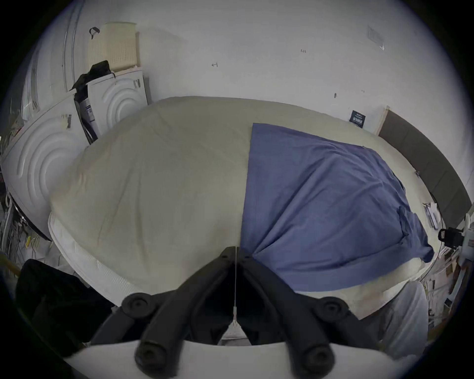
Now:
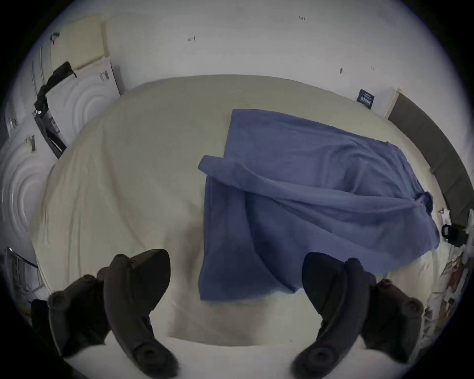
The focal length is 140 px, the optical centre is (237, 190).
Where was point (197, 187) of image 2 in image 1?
[238, 156]
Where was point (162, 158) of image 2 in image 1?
[213, 142]
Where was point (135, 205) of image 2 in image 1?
[199, 161]
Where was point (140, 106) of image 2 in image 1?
[179, 113]
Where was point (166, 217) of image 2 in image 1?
[221, 166]
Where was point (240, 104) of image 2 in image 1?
[256, 120]
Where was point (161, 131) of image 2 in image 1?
[207, 130]
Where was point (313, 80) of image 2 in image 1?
[311, 104]
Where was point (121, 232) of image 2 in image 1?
[189, 174]
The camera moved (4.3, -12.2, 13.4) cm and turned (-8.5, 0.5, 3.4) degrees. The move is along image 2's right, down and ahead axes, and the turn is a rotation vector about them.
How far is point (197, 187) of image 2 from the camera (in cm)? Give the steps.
Match in image 1: (238, 156)
Lens distortion: small
Corrected for the turn = (238, 156) rotated by (8.5, -0.5, -3.4) degrees = (234, 133)
Disparity in y = 133 − 187 = -54 px
Pixels from centre = 133 − 190 = -57 px
Depth = (focal length × move down − pixels from centre × move ahead) / disparity = (140 × (-12.2) − (-57) × 13.4) / (-54) = (-1708 − (-763.8)) / (-54) = -944.2 / (-54) = 17.5 cm
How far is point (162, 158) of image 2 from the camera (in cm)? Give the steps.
Match in image 1: (213, 142)
Lens distortion: too large to triangulate
Estimated depth ≈ 20.1 cm
